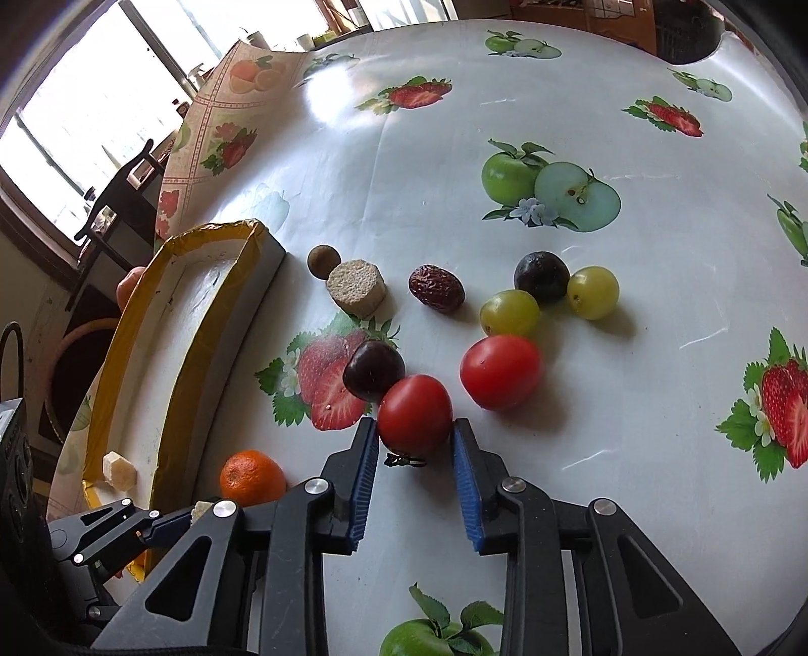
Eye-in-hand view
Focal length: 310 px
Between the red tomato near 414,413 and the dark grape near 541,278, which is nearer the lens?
the red tomato
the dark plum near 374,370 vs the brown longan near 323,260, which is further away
the brown longan
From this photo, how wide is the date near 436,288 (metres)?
0.02 metres
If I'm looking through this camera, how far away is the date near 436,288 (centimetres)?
15 centimetres
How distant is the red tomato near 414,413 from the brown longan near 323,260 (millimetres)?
120 millimetres
